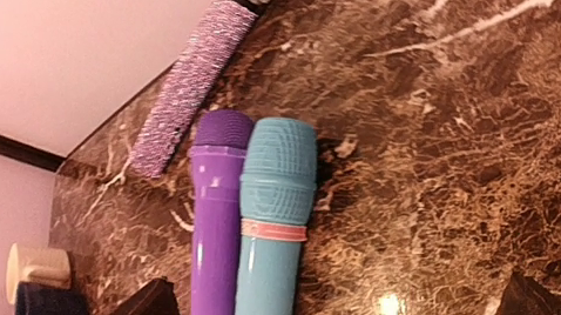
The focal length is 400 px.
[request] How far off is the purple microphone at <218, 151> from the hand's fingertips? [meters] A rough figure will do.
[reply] About 0.16m
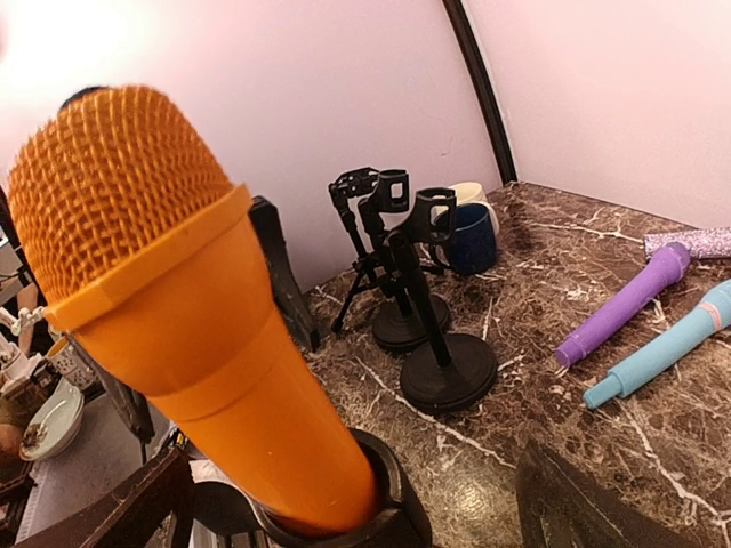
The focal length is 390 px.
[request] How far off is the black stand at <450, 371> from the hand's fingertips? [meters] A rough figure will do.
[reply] About 0.34m
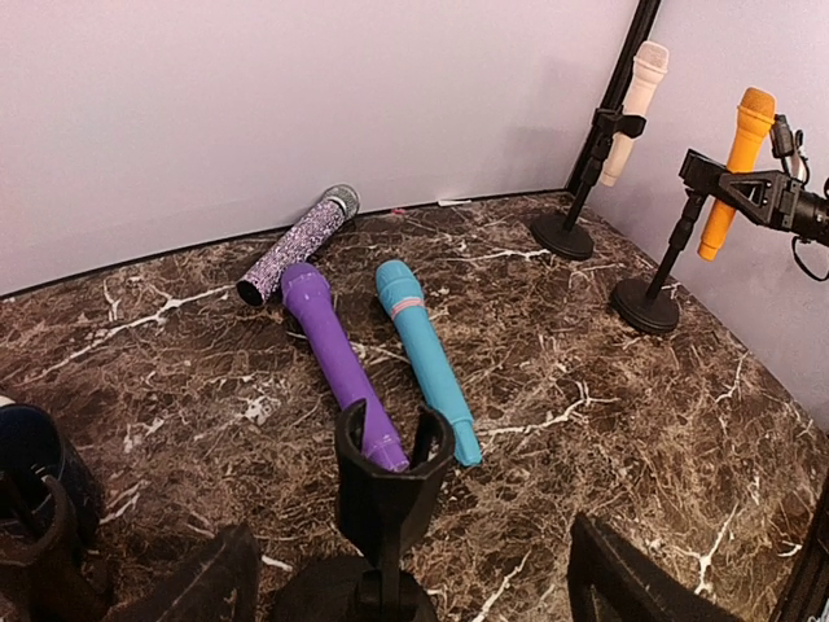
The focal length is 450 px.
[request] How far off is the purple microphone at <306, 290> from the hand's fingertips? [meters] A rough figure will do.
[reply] About 0.35m
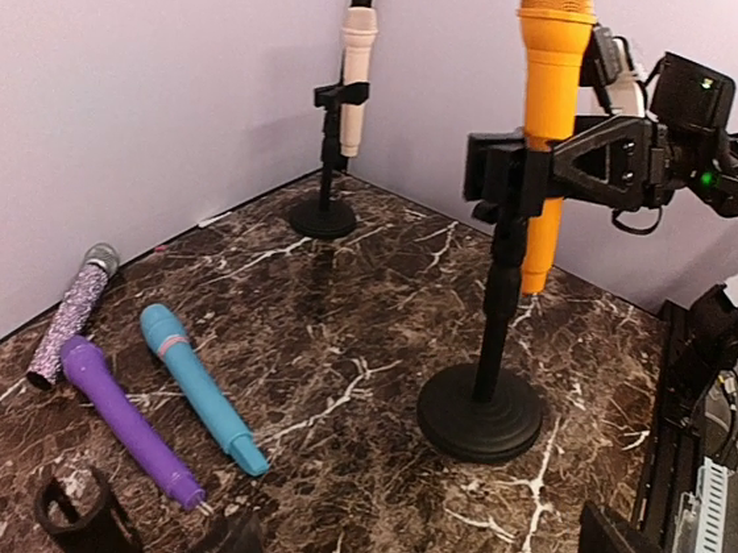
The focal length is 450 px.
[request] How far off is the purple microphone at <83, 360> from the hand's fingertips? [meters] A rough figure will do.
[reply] About 0.44m
